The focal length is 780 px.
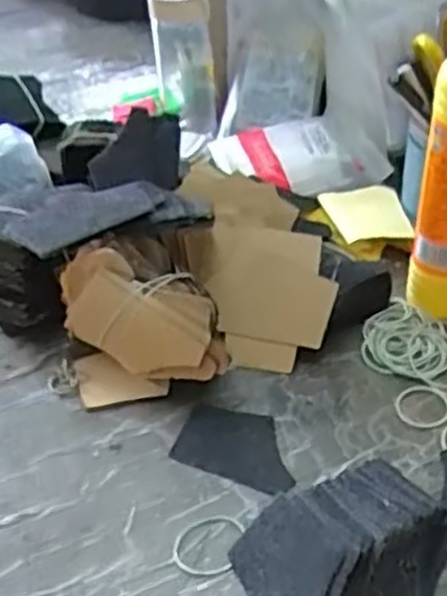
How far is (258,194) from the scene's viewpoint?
24.65 inches

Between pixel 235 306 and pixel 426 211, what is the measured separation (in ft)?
0.547

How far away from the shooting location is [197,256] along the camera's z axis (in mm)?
621

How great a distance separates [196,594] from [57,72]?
2.479 feet

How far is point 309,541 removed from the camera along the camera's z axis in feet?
1.461

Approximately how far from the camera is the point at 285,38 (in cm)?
84.9

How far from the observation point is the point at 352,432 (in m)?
0.553

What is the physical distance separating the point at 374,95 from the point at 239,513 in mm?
448

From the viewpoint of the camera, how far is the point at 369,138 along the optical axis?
0.811m

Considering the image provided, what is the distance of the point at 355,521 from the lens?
453 millimetres

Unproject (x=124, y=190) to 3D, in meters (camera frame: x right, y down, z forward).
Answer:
(-0.075, -0.082, 0.635)

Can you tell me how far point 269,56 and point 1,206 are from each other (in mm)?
347

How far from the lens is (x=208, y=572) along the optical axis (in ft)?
1.553

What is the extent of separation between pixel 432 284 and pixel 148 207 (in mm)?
240

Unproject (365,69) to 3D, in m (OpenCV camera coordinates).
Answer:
(0.138, -0.216, 0.756)

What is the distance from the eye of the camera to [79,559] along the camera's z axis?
1.599 feet

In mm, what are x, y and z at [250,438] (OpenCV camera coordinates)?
(20, 101, 553)

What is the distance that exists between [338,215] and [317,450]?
29.1 cm
